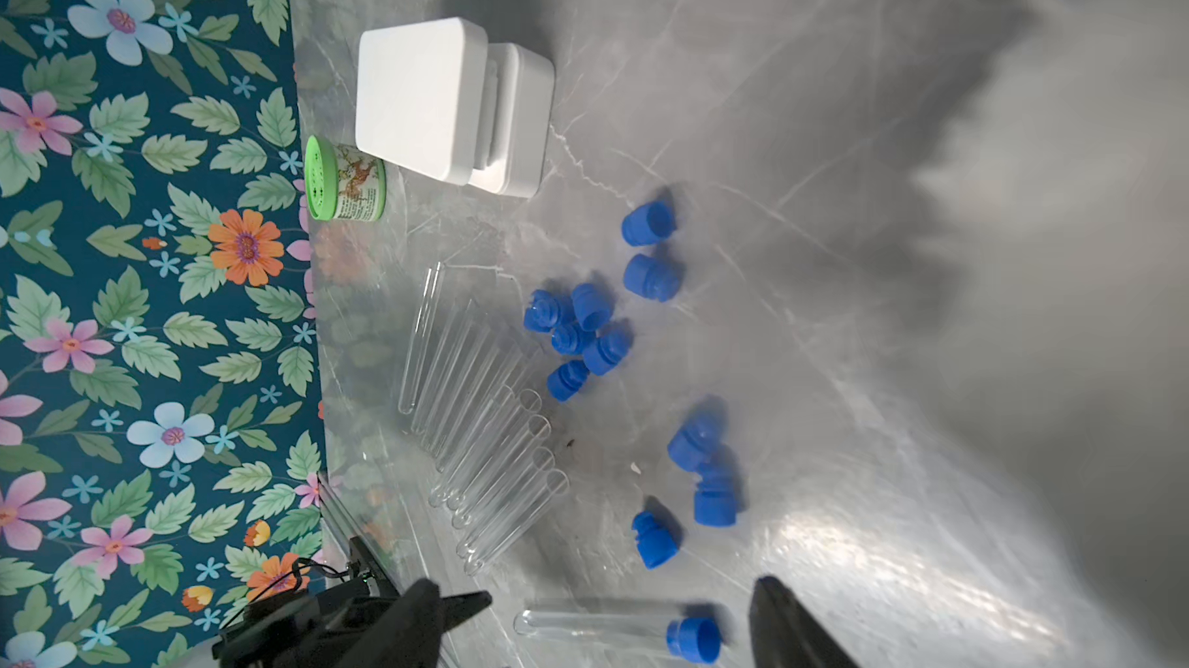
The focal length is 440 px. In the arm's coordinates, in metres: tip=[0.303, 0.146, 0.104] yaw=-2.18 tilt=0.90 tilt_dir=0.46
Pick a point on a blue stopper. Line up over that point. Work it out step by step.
Blue stopper: at (695, 641)
Where the gripper would land: (778, 492)
Gap right in the picture ≈ -0.027 m
Gap up in the picture ≈ -0.064 m
Picture right, in the arm's axes = (cos(yaw), sin(yaw)) = (cos(-2.18), sin(-2.18)) = (-0.572, -0.820)
Picture up, in the arm's axes = (-sin(yaw), cos(yaw)) = (0.820, -0.572)
Move = gap right × picture right + gap up × picture up = -0.027 × (-0.572, -0.820) + (-0.064) × (0.820, -0.572) = (-0.037, 0.059) m
Target = tip + move = (0.303, 0.146) + (-0.037, 0.059) = (0.266, 0.205) m
Length of the move = √((-0.037)² + 0.059²) = 0.070 m
Already lined up (within 0.02 m)? 0.070 ≥ 0.02, so no
